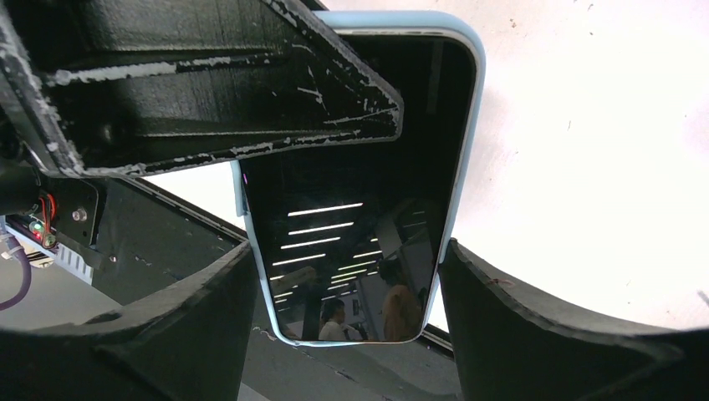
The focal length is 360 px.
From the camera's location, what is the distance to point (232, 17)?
83mm

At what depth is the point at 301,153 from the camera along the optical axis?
12.0 centimetres

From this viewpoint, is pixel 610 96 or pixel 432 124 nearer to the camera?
pixel 432 124

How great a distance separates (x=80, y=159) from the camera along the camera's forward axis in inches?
3.24

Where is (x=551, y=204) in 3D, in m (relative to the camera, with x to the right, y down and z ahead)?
(0.130, 0.000, 0.238)

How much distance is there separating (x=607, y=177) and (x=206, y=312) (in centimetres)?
24.3

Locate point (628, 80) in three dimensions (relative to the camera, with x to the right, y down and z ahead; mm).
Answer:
(165, -74, 215)

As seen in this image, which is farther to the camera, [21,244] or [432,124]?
[21,244]

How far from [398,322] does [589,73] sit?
19.3cm

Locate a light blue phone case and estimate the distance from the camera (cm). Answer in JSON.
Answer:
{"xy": [471, 125], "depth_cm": 12.0}

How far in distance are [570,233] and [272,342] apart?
0.256 metres

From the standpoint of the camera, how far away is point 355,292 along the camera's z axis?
0.154 m

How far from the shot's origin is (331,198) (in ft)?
0.428

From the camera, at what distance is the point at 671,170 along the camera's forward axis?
0.706ft

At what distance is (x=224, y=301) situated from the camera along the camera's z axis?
10.3 centimetres

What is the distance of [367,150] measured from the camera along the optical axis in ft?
0.397

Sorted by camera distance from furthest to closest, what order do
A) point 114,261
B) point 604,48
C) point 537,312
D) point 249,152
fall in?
point 114,261 > point 604,48 > point 249,152 > point 537,312

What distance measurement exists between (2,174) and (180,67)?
41.1 centimetres
